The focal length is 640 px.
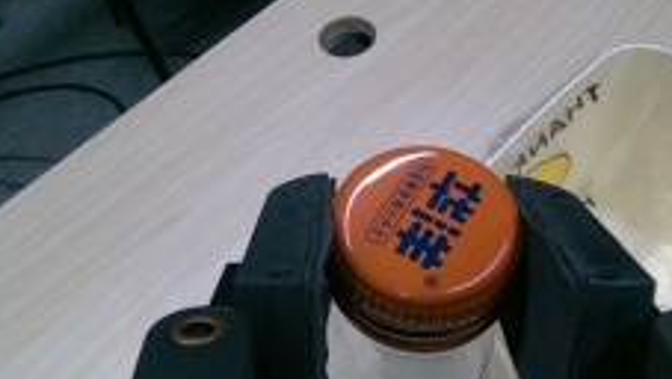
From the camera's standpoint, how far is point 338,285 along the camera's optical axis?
3.63 inches

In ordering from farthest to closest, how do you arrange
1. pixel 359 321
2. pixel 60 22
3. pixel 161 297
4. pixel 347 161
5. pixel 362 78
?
1. pixel 60 22
2. pixel 362 78
3. pixel 347 161
4. pixel 161 297
5. pixel 359 321

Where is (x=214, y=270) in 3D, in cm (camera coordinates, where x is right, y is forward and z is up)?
(-8.3, 44.6, -5.6)

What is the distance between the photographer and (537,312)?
0.086 metres

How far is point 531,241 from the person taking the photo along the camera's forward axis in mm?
88

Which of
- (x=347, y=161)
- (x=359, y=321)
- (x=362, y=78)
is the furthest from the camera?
(x=362, y=78)

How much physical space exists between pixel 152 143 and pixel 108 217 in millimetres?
71

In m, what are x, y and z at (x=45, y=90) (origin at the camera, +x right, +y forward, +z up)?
(-0.661, 1.489, 0.226)

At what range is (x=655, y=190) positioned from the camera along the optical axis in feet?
1.245

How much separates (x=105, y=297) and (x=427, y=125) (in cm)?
26.4

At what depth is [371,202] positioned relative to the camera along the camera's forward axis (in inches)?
3.69

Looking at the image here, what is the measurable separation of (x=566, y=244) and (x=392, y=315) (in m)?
0.025

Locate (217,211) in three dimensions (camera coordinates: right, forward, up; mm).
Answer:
(-86, 473, -16)

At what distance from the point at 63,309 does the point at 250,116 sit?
0.198 meters

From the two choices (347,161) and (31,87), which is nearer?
(347,161)

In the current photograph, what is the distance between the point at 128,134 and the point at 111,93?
1005 mm

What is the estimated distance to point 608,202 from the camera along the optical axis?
409 mm

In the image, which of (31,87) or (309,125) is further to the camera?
(31,87)

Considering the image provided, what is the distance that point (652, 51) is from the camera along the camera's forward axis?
0.318m

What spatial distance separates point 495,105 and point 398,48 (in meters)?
0.100

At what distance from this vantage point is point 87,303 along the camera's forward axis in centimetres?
44.5

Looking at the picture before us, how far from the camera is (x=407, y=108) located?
1.653 ft

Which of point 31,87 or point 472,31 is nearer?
point 472,31
